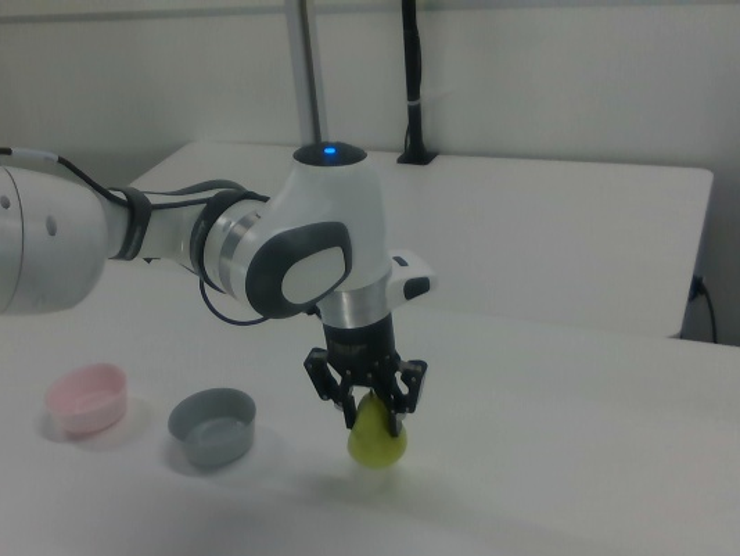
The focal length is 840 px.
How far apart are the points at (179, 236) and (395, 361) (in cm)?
27.3
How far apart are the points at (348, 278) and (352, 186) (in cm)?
9.5
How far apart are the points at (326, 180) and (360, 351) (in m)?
0.203
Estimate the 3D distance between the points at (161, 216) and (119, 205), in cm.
5.0
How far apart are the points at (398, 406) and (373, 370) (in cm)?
5.9
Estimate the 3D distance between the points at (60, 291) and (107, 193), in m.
0.152
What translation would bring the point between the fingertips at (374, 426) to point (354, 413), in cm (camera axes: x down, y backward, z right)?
-1.4, -0.6, -2.4
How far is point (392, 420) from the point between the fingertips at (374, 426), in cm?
4.0
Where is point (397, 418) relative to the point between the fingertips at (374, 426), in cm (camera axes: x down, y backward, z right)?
-1.3, 3.4, 2.2
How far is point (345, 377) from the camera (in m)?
0.931
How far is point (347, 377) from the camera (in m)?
0.930
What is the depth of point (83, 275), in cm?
62.1
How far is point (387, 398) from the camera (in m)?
0.929
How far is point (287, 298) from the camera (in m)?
0.754
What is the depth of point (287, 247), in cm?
73.7
